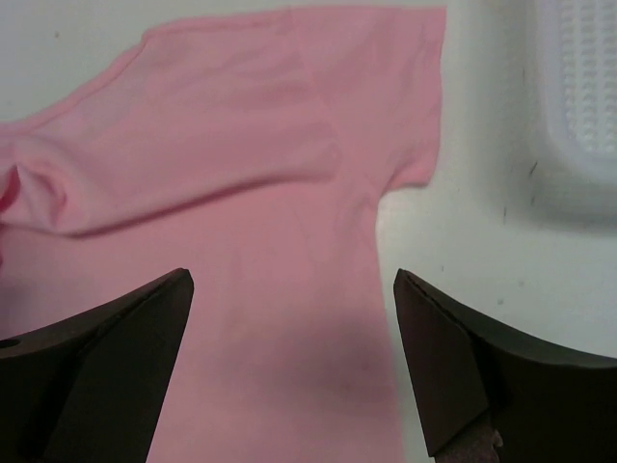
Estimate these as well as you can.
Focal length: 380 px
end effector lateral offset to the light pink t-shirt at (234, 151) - Left 2 in.
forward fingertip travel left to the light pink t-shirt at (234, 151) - 7 in.
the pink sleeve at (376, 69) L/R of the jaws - Right.
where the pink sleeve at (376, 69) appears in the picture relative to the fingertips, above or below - Above.
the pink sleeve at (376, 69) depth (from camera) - 13 in.
